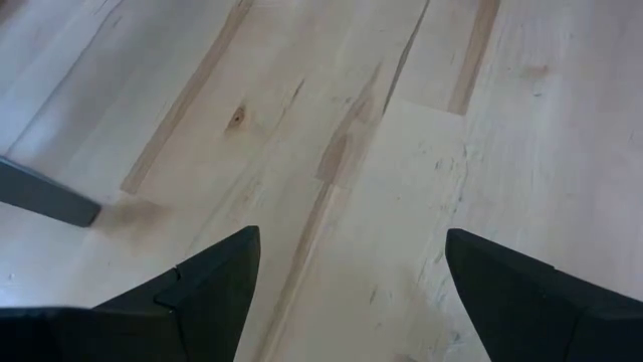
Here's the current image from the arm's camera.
- the spot at pixel (x=534, y=324) observed depth (cm): 6.8
- depth reading for the spot at pixel (x=155, y=191) (cm): 18.6
- depth reading for the spot at pixel (x=303, y=134) (cm): 18.9
